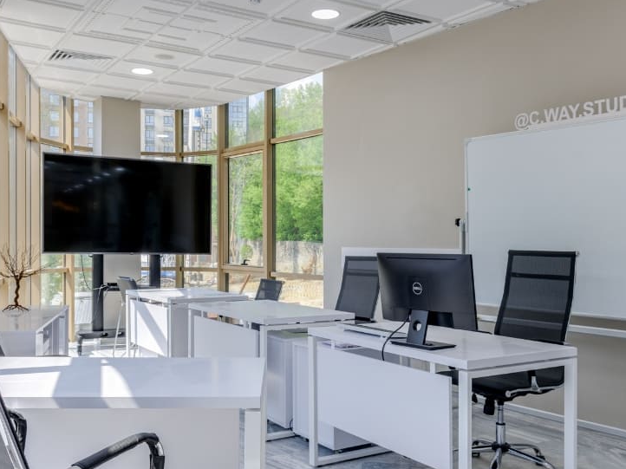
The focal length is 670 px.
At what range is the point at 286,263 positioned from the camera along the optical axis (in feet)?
26.6

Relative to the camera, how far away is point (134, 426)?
231 centimetres

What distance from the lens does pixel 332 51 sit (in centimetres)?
635

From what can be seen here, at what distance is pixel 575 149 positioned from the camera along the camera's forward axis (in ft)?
14.5

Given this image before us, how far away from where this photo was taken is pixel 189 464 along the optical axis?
228 cm

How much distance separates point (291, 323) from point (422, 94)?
2722 millimetres

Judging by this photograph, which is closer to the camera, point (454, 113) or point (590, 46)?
point (590, 46)

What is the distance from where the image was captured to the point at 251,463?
2.07 metres

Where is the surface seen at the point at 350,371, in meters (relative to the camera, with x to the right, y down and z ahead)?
(0.20, 0.73, 3.58)

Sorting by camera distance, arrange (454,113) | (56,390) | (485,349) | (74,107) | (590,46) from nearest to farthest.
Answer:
(56,390) < (485,349) < (590,46) < (454,113) < (74,107)

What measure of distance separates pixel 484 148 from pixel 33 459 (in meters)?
3.78

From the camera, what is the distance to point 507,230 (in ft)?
16.0

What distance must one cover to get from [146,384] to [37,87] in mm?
6649

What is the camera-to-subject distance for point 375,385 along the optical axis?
3361mm

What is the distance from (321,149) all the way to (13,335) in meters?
4.24

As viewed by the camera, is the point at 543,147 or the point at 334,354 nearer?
the point at 334,354

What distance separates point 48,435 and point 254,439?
0.77 metres

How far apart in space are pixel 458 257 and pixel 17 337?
2.76 m

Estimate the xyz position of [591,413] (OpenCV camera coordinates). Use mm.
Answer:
(1926, 1239, 4536)

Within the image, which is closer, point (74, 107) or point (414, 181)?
point (414, 181)

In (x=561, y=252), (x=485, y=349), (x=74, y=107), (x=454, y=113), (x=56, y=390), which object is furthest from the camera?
(x=74, y=107)

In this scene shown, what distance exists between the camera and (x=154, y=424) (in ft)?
7.50

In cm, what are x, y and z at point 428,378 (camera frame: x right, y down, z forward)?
(53, 65, 302)
